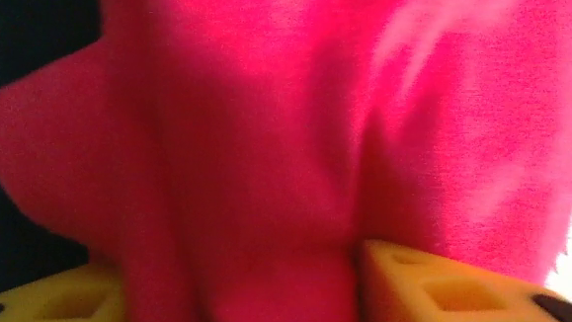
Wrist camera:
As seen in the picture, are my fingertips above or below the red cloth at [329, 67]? below
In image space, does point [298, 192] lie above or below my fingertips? above
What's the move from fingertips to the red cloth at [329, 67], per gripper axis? right by 12 millimeters, up by 47 millimeters, forward by 5 millimeters
